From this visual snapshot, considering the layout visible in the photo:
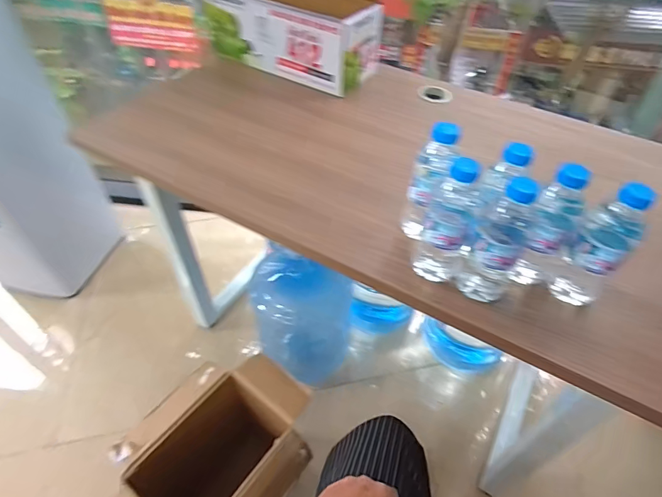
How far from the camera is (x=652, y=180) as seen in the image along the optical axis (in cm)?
62.7

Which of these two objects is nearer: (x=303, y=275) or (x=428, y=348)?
(x=303, y=275)

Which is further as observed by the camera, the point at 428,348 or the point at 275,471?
the point at 428,348

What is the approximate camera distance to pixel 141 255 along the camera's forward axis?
1.506 metres

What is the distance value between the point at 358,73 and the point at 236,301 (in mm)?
812

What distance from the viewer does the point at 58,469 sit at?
3.158 ft

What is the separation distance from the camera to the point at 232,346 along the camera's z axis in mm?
1355

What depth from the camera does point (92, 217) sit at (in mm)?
1473

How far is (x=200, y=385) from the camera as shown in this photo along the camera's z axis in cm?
82.6

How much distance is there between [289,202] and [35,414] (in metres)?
1.298

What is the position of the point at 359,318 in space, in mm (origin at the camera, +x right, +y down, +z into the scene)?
(92, 221, 1282)

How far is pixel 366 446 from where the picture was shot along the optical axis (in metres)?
0.611

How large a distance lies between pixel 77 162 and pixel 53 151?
0.384 ft

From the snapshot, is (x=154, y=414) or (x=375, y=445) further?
(x=154, y=414)

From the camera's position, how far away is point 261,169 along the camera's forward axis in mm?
637

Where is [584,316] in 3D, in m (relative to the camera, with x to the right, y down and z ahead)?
(0.319, 0.085, 0.496)

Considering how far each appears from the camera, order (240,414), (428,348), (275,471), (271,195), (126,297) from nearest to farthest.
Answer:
(271,195), (275,471), (240,414), (428,348), (126,297)

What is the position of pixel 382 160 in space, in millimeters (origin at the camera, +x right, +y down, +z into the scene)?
(94, -158, 730)

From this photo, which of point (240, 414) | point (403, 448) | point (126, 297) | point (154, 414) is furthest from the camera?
point (126, 297)

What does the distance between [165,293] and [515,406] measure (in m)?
1.317

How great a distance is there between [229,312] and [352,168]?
0.792 metres

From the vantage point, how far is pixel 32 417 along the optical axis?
53.36 inches

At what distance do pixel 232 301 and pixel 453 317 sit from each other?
0.932 meters
